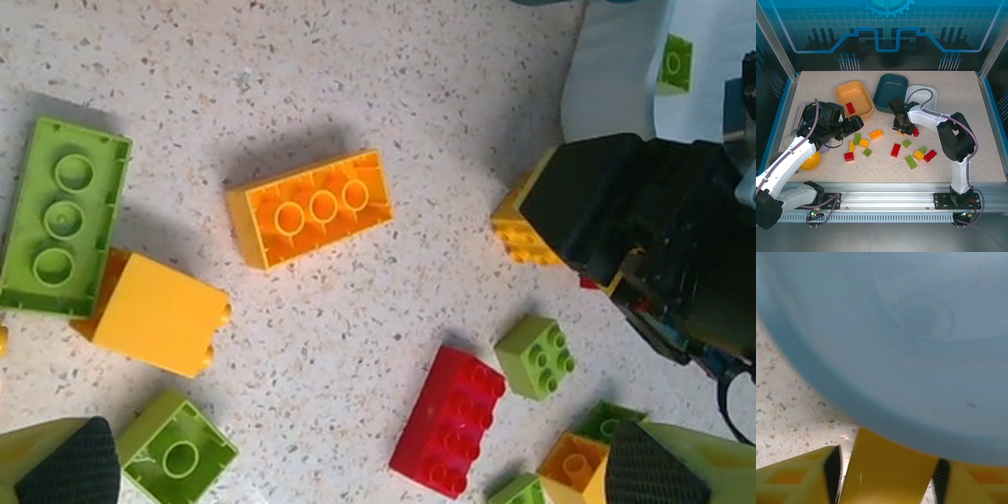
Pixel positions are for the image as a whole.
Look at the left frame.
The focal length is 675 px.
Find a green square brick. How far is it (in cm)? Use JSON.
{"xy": [677, 61], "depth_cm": 42.3}
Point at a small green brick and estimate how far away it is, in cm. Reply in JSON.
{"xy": [175, 449], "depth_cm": 23.9}
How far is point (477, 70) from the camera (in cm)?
34.4
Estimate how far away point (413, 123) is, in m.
0.32
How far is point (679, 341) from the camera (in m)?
0.28
